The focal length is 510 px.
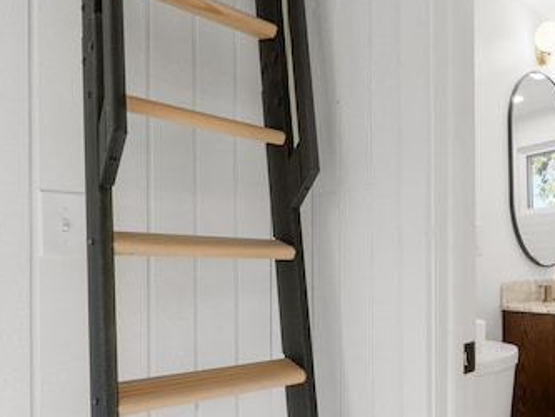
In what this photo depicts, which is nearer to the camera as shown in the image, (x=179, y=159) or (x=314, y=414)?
(x=314, y=414)

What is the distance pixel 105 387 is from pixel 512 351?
4.51 ft

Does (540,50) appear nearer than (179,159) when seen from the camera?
No

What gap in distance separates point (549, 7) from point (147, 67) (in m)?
2.15

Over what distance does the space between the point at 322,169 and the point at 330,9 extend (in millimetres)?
378

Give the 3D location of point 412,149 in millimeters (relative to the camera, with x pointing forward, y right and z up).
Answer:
(1008, 271, 118)

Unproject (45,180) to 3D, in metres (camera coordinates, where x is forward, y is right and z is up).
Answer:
(1.09, -0.43, 0.05)

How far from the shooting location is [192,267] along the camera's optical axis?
122 cm

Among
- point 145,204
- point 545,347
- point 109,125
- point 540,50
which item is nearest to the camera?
point 109,125

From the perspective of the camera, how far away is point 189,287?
1.21 metres

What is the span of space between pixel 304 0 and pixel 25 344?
92 cm

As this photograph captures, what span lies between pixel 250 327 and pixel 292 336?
7.4 inches

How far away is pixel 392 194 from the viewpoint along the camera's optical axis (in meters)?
1.05

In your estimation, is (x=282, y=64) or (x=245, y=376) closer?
(x=245, y=376)

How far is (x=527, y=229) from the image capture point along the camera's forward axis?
2287 mm

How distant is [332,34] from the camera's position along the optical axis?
1.26 meters

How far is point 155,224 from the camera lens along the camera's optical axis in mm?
1186

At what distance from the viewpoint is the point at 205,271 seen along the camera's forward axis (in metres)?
1.23

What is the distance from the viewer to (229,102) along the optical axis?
1.31 m

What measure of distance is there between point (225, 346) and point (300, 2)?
797 mm

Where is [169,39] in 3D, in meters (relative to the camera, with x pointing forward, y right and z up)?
(1.24, -0.23, 0.37)

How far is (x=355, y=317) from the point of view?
1.14 m

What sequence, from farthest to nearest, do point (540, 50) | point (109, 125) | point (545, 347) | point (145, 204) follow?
point (540, 50)
point (545, 347)
point (145, 204)
point (109, 125)
